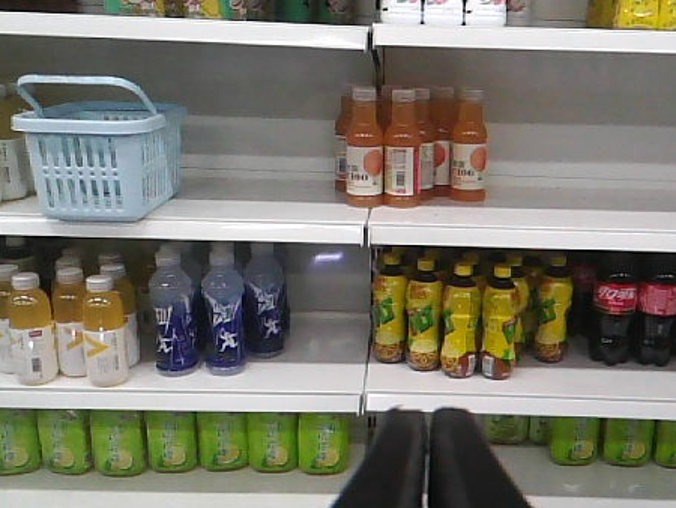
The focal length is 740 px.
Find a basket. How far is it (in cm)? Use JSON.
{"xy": [93, 166], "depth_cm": 108.8}
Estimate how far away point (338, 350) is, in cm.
142.0
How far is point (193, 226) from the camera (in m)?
1.154
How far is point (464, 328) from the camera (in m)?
1.289
